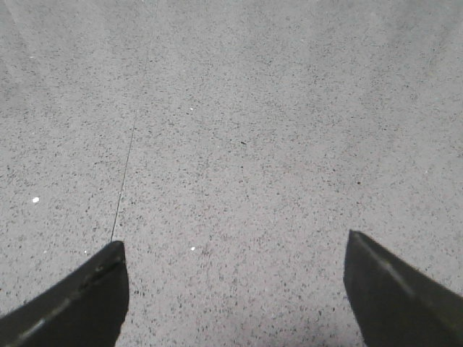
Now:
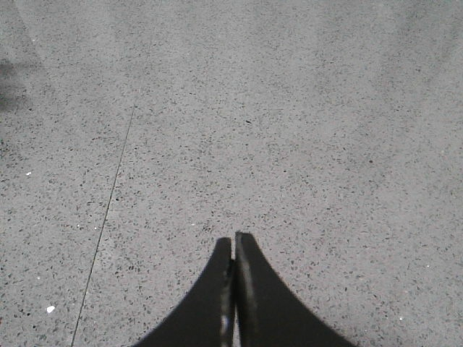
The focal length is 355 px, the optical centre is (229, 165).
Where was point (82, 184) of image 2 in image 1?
[87, 210]
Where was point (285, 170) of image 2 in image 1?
[278, 193]
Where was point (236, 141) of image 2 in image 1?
[231, 163]
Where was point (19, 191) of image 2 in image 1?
[28, 217]
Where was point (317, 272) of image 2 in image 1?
[308, 293]
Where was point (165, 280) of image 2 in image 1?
[168, 304]
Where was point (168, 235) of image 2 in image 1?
[170, 259]
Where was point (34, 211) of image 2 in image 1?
[43, 238]
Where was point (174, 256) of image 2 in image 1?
[176, 280]
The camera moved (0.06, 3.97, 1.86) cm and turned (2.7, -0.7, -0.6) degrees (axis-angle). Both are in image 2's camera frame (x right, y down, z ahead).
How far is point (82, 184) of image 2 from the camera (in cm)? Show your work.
Same point in image 1: (87, 210)
Lens distortion: small
Without the rotation = (87, 210) rotated by (-2.7, 0.7, 0.6) degrees = (90, 225)
Parallax in y = 225 - 184 = 41 px
Pixels from centre = 225 - 165 = 60 px
Depth = (focal length · move down - pixels from centre · move ahead) / parallax = (355 · 3.97 - 60 · 1.86) / 41 = (1409.35 - 111.6) / 41 = 1297.75 / 41 = 31.7 cm
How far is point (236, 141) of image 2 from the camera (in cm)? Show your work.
Same point in image 1: (231, 163)
Lens distortion: small
Without the rotation = (231, 163) rotated by (-2.7, 0.7, 0.6) degrees = (235, 180)
Parallax in y = 180 - 141 = 39 px
Pixels from centre = 180 - 165 = 15 px
Depth = (focal length · move down - pixels from centre · move ahead) / parallax = (355 · 3.97 - 15 · 1.86) / 39 = (1409.35 - 27.9) / 39 = 1381.45 / 39 = 35.4 cm
